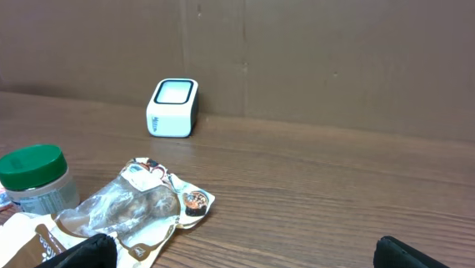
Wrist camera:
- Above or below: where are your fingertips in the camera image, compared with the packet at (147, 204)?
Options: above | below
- below
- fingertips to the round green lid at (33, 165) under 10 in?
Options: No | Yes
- No
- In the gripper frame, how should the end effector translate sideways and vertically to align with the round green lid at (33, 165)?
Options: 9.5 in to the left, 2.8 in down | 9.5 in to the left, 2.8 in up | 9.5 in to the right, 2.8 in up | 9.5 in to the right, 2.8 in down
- 9.5 in to the left, 2.8 in down
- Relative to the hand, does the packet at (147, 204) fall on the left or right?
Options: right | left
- left
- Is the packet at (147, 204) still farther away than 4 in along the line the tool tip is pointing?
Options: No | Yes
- Yes
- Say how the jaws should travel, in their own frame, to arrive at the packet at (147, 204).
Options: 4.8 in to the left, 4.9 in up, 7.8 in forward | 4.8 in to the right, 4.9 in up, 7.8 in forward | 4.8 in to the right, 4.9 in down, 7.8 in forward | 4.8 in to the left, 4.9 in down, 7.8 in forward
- 4.8 in to the left, 4.9 in down, 7.8 in forward
